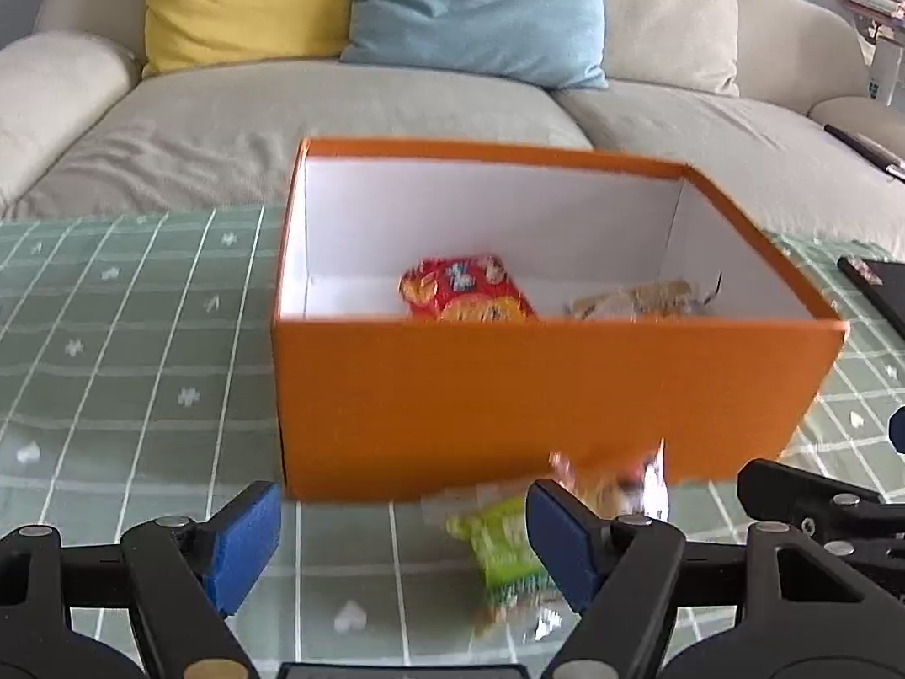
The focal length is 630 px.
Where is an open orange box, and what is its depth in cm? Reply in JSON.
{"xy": [526, 403], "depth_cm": 27.9}
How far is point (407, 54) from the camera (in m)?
0.948
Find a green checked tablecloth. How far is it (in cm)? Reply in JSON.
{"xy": [21, 353], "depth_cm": 39.2}
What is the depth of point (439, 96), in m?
0.838
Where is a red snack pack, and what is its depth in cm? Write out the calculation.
Position in the image: (462, 286)
Edges: (397, 288), (518, 288)
Span in the image = 518 - 397 = 121 px
Real span ≈ 8.3 cm
Distance from the camera = focal length · real span / span in the image = 630 · 8.3 / 121 = 43.2 cm
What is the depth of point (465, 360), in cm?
26.1
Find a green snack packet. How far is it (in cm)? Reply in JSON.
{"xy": [500, 548], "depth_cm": 25.4}
